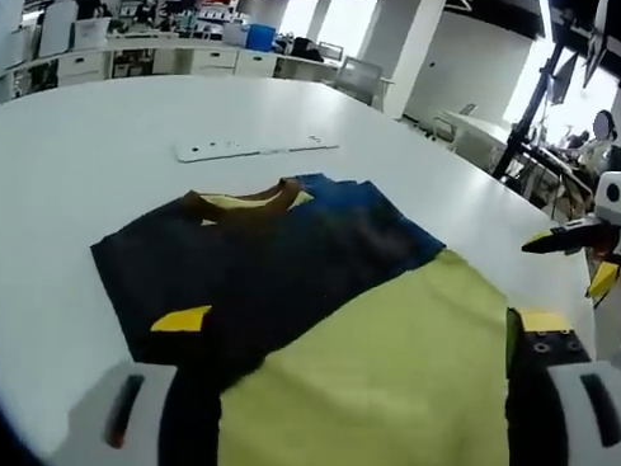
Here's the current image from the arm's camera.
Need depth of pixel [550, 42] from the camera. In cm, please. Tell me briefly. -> The camera is separated from pixel [550, 42] by 201.8 centimetres.
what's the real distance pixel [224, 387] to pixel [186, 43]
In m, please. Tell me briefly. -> Pixel [186, 43] lies at a distance from pixel [224, 387] of about 2.517 metres.
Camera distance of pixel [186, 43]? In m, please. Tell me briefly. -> From the lens, pixel [186, 43] is about 1.698 metres away.
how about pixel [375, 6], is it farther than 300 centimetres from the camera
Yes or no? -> yes
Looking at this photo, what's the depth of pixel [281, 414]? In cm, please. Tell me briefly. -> Pixel [281, 414] is at a depth of 13.1 centimetres.
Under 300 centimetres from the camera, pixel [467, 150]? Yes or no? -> yes
